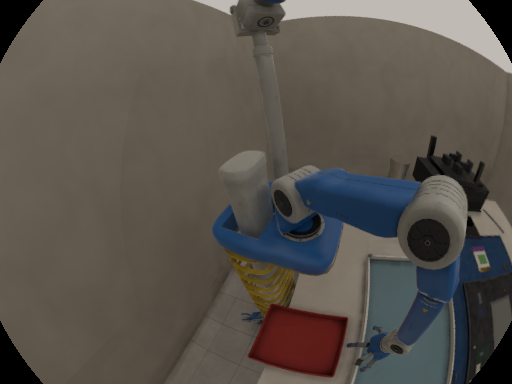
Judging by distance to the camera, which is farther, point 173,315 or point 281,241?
point 173,315

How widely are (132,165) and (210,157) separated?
2.150 ft

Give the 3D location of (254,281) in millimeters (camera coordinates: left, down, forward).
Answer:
(6, 340, 596)

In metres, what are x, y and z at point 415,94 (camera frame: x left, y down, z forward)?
(-2.102, -1.285, 1.308)

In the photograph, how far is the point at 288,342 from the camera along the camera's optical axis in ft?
1.734

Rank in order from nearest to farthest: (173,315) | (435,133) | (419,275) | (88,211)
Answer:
(419,275) < (88,211) < (173,315) < (435,133)

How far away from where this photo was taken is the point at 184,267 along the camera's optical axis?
1.094 m

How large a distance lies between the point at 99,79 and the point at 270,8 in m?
0.773

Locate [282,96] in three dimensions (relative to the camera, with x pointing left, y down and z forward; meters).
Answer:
(-0.373, -1.343, 2.156)

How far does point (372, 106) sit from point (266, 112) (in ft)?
7.082

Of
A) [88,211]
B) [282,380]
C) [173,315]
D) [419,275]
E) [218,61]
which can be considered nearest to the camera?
[419,275]

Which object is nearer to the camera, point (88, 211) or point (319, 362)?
point (319, 362)

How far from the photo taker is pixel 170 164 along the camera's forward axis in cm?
94.7

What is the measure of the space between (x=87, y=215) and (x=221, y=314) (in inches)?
54.47

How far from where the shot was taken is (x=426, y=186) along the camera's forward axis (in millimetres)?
142

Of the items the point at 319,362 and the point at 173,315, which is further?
the point at 173,315

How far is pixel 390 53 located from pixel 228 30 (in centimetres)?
195.8

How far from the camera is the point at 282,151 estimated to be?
0.532m

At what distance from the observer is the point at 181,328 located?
1.007m

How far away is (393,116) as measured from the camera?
165.0cm

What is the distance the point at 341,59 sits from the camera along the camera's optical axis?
1.533m

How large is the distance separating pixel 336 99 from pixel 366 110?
43.9 cm

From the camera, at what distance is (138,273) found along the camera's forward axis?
74.3 centimetres
